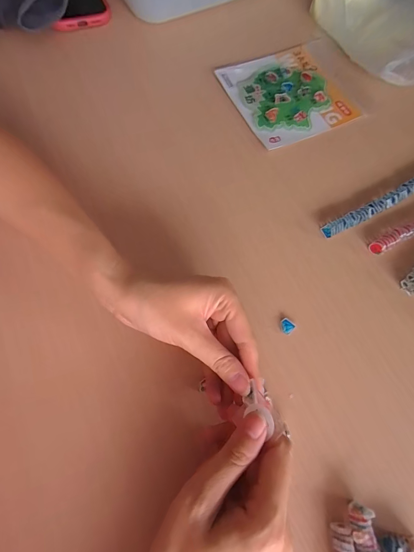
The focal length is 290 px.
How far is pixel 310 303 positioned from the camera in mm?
274

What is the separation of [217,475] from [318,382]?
0.402ft

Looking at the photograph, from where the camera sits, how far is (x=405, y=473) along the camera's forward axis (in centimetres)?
23.4

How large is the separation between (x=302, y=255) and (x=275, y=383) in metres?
0.124

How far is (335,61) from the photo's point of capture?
369 millimetres

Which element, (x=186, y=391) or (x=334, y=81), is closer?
(x=186, y=391)

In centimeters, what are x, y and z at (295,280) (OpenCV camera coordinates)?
(8.4, 0.4, 27.9)

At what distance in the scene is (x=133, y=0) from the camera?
1.150ft

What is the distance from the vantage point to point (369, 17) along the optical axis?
38.4cm

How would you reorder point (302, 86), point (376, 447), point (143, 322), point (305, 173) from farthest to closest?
point (302, 86), point (305, 173), point (376, 447), point (143, 322)

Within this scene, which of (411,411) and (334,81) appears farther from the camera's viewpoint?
(334,81)

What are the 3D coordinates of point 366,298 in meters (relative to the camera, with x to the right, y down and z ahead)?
(0.152, 0.021, 0.278)

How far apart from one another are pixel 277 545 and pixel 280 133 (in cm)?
35.7

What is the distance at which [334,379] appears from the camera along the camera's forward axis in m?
0.253

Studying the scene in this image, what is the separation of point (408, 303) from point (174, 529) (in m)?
0.263

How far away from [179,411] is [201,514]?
3.20 inches

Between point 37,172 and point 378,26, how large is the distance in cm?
44.6

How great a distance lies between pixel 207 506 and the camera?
0.165 metres

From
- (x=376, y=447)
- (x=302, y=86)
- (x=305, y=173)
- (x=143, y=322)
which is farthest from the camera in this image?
(x=302, y=86)

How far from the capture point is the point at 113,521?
0.209 metres

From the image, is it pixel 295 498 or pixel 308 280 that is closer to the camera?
pixel 295 498

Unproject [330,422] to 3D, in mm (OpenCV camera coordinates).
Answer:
(102, 121, 241)

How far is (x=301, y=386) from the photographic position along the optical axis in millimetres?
248
